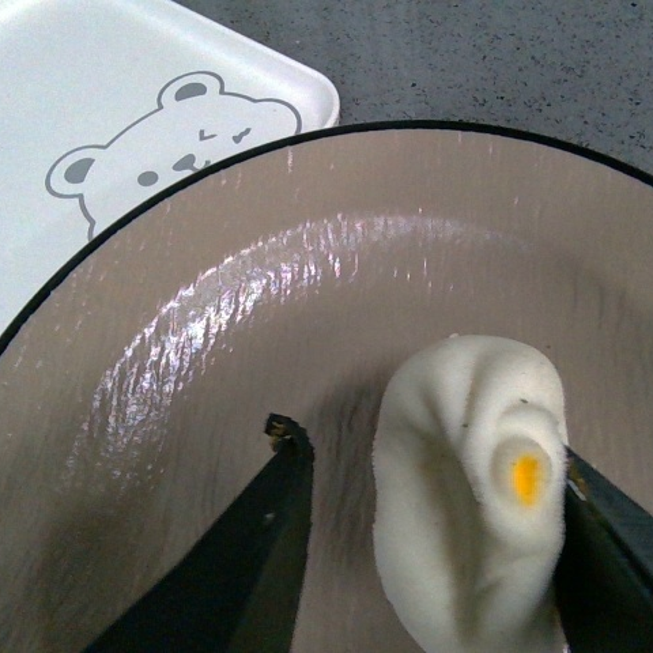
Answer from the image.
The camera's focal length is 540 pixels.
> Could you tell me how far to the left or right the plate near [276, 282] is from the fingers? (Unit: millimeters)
It's 36 mm left.
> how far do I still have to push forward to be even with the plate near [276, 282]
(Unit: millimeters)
About 74 mm.
